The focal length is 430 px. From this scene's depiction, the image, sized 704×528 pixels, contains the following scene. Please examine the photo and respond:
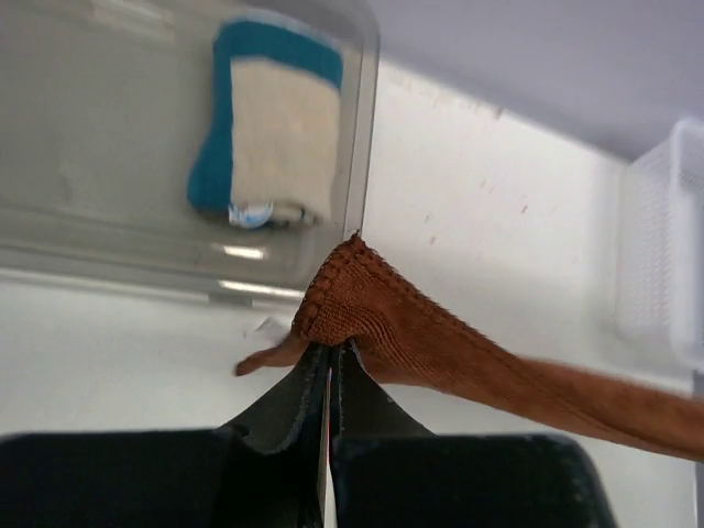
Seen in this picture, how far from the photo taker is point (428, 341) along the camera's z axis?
0.174 meters

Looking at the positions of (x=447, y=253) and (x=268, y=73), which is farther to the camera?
(x=447, y=253)

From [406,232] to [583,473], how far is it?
488 millimetres

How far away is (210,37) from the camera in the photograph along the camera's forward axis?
1.445ft

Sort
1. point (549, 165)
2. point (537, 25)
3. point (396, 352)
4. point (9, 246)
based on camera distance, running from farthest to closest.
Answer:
point (549, 165) > point (537, 25) > point (9, 246) > point (396, 352)

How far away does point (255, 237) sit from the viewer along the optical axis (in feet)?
1.441

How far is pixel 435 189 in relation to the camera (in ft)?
1.769

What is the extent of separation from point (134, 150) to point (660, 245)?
647mm

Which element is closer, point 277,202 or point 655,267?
point 277,202

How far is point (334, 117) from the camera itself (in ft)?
1.347

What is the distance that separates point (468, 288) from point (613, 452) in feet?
1.122

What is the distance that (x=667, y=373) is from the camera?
0.682 meters

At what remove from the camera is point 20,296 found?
1.169ft

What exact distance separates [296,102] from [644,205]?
20.70 inches

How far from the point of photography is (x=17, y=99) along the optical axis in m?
0.370

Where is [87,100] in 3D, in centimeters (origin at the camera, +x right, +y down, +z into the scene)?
(-25.1, -15.4, 39.1)

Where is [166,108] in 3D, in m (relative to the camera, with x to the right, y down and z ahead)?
(-0.189, -0.156, 0.418)

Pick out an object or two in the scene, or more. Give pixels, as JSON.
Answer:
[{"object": "clear plastic bin", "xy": [99, 176]}]
